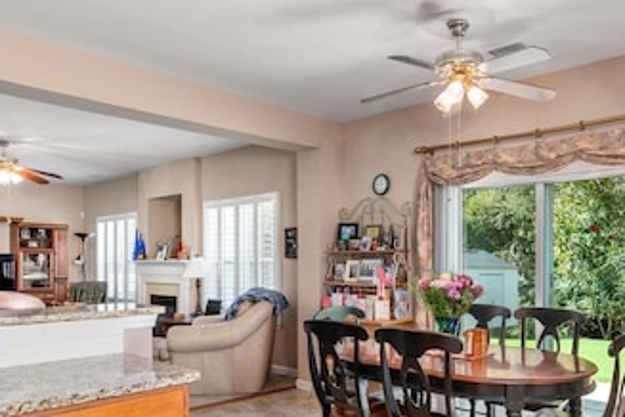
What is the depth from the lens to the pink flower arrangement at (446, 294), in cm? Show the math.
Edge pixels: (417, 292), (483, 292)
Actual size parallel to the image plane ≈ 36.8 cm
Size in pixels = 483 - 417 = 66 px
Focal length ≈ 550 px
Depth = focal length × actual size / size in pixels = 550 × 36.8 / 66 = 306.7 cm
